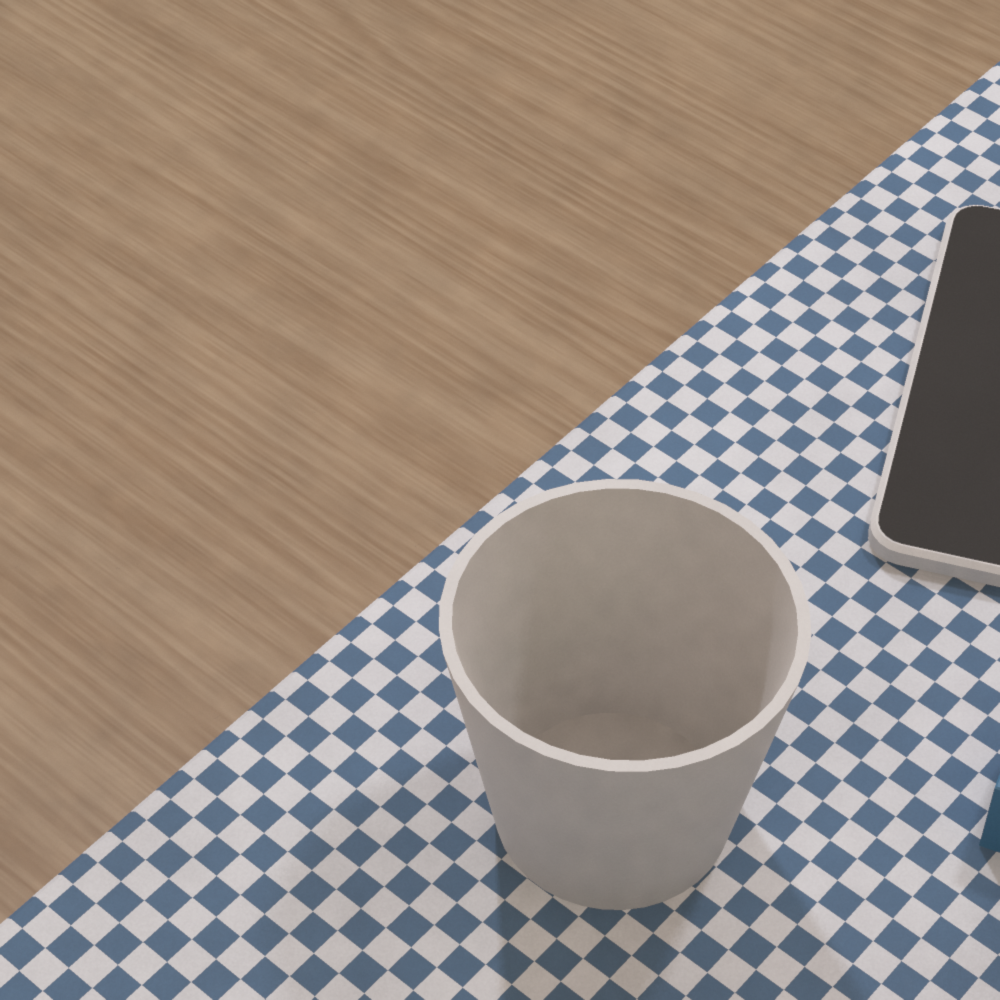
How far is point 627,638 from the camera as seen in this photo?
0.625 m

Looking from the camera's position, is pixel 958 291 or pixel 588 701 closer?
pixel 588 701

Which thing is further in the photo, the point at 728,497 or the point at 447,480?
the point at 447,480

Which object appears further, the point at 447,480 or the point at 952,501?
the point at 447,480

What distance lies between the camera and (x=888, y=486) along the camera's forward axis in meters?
0.687

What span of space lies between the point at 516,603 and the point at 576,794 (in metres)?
0.066

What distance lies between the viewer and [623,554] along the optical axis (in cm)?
60.7

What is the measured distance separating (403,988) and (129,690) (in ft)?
3.753

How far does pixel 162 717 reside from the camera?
169.7cm

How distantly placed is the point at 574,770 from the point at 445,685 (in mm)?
113

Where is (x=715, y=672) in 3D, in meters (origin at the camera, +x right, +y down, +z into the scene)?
(0.054, 0.043, 0.616)

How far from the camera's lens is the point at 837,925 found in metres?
0.604

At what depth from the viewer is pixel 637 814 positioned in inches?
22.01

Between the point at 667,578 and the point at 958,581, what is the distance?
10.7 centimetres

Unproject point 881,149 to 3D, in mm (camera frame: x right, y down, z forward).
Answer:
(323, -296, 2087)

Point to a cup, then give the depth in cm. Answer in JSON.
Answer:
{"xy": [621, 674], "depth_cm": 63.3}

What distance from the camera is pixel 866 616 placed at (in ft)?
2.190

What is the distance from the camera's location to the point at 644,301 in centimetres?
196.6
